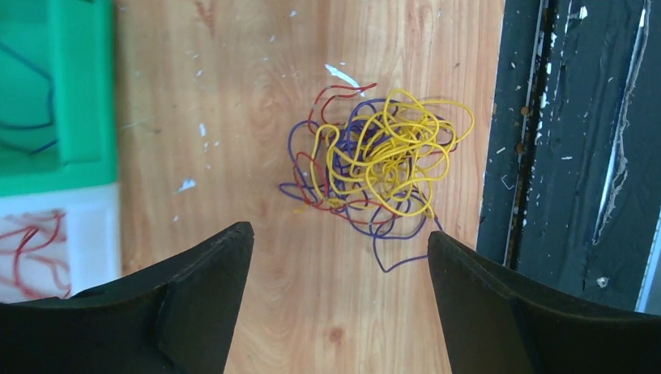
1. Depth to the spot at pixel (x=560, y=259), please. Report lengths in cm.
Maybe 29.1 cm.
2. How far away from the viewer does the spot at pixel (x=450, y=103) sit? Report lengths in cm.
It's 25.1 cm away.
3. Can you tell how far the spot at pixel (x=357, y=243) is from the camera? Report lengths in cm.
It's 27.7 cm away.
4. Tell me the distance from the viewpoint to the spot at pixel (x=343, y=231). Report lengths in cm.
About 27.4 cm from the camera.
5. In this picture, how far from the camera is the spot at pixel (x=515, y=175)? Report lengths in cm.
28.2 cm.
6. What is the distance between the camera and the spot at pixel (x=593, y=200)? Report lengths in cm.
Its depth is about 27.8 cm.
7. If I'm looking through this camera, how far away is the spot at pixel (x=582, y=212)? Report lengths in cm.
Maybe 28.0 cm.
